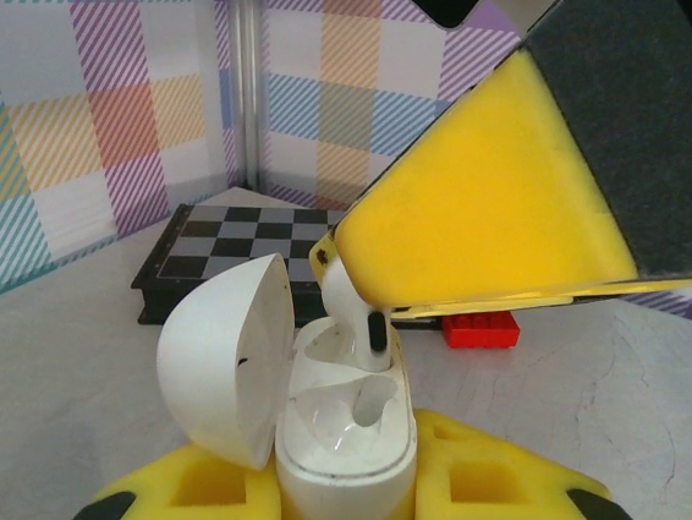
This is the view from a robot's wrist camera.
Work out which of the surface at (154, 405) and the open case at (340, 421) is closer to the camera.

The open case at (340, 421).

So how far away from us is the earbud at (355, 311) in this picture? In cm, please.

8.1 cm.

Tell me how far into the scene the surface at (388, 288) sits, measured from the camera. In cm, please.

7.4 cm.

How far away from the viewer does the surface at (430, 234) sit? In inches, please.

2.8 in.

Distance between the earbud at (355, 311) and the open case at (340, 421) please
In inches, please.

0.8 in.

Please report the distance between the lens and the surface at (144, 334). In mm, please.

433 mm.

